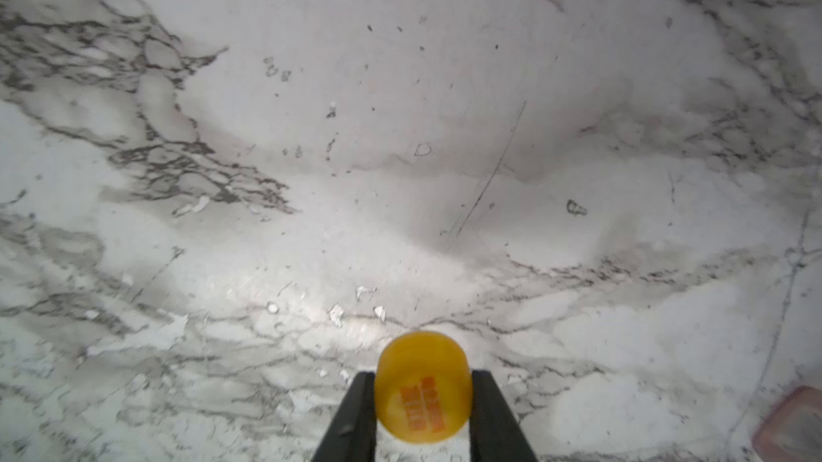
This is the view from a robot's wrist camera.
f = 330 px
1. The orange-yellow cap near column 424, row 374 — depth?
Close to 8.5 cm.
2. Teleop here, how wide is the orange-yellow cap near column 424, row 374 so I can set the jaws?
Roughly 2.6 cm.
